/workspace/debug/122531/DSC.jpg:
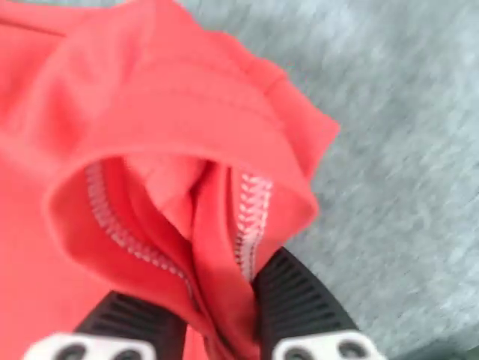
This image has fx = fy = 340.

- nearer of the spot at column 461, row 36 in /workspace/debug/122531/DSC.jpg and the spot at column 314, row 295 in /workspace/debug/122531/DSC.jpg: spot at column 314, row 295 in /workspace/debug/122531/DSC.jpg
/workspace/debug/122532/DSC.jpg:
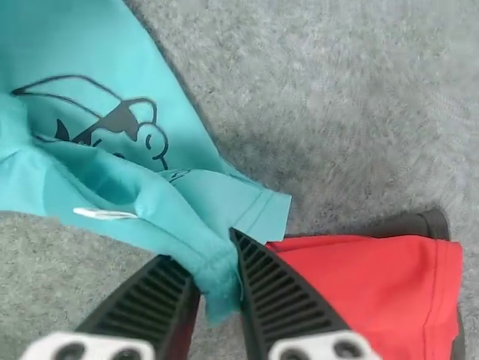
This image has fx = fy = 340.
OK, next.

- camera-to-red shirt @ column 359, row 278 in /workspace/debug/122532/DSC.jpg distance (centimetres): 26.2
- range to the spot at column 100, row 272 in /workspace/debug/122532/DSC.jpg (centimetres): 26.4
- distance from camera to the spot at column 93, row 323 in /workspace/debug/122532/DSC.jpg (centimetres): 8.0
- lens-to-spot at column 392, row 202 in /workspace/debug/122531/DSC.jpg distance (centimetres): 15.1
